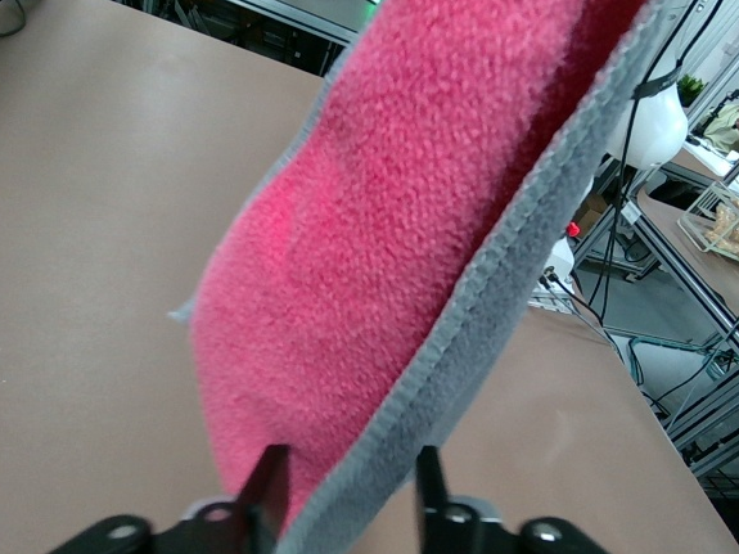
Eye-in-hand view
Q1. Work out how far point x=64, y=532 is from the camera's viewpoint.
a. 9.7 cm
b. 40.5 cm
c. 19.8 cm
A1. b

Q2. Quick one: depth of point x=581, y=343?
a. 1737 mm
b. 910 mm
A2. b

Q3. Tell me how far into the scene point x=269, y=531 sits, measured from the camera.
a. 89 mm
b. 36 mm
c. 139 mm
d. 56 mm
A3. c

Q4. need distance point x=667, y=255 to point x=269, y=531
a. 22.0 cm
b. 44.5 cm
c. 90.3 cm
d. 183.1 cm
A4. d

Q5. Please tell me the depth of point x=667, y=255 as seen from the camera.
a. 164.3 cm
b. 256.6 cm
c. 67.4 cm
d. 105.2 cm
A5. a

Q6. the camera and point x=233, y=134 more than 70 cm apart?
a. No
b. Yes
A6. b

